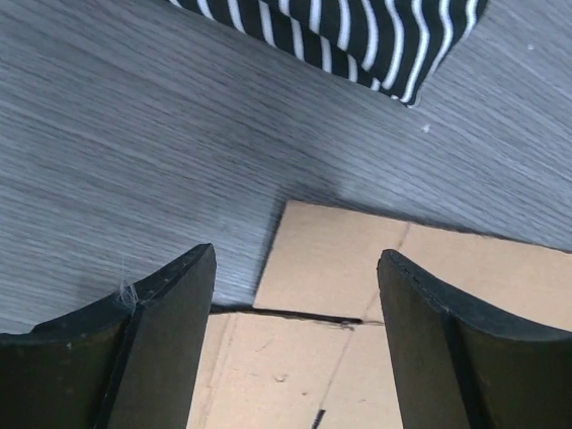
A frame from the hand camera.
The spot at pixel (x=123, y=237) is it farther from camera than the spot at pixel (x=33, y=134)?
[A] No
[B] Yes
B
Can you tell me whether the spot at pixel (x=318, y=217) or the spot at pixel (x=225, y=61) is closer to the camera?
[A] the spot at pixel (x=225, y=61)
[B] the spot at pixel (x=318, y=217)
A
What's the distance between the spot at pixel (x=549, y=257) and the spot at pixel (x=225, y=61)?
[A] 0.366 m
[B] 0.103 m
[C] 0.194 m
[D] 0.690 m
C
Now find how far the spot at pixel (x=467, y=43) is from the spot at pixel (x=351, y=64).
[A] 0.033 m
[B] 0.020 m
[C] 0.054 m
C
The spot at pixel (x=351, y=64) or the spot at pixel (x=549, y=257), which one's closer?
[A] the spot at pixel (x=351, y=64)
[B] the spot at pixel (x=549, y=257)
A
